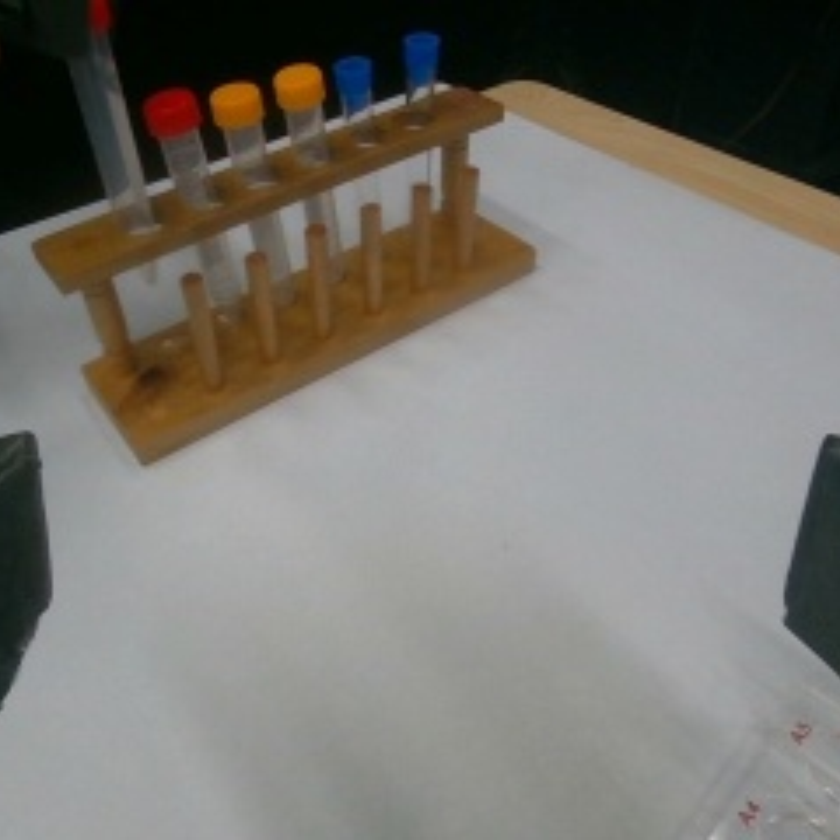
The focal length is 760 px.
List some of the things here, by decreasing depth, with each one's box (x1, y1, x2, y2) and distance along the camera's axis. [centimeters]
- blue capped test tube: [402, 32, 441, 126]; 35.4 cm
- wooden test tube rack: [32, 88, 536, 466]; 35.2 cm
- blue capped test tube: [332, 56, 382, 206]; 34.0 cm

